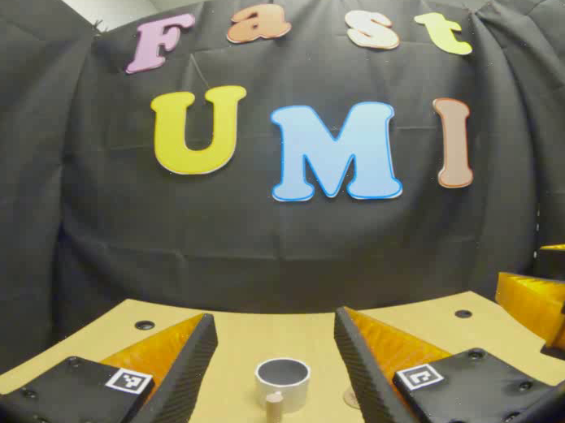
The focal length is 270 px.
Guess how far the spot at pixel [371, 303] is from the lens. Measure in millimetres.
681 mm
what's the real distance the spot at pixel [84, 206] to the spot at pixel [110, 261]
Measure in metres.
0.230 m
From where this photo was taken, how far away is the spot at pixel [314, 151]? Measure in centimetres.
66.2 cm
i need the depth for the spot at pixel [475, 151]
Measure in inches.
25.7 in
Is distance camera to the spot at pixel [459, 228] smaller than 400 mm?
No
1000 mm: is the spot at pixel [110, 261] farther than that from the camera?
No
